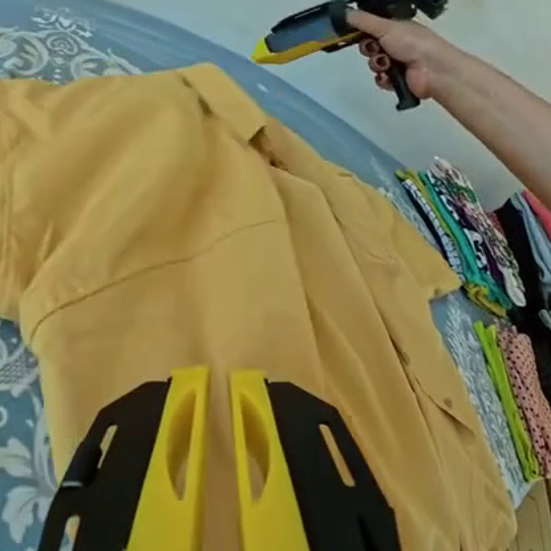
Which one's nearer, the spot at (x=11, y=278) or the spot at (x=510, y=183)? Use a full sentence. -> Of the spot at (x=11, y=278) and the spot at (x=510, y=183), the shallower in depth is the spot at (x=11, y=278).
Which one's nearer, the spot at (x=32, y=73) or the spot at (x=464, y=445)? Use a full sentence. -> Of the spot at (x=32, y=73) and the spot at (x=464, y=445), the shallower in depth is the spot at (x=32, y=73).
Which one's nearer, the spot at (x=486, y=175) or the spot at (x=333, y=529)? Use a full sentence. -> Of the spot at (x=486, y=175) and the spot at (x=333, y=529), the shallower in depth is the spot at (x=333, y=529).
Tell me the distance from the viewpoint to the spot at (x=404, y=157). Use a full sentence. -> Along the camera's viewing axis, the spot at (x=404, y=157) is 130.1 centimeters out.
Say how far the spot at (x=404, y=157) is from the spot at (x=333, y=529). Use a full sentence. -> The real-world distance between the spot at (x=404, y=157) and the spot at (x=333, y=529) is approximately 139.9 centimeters.
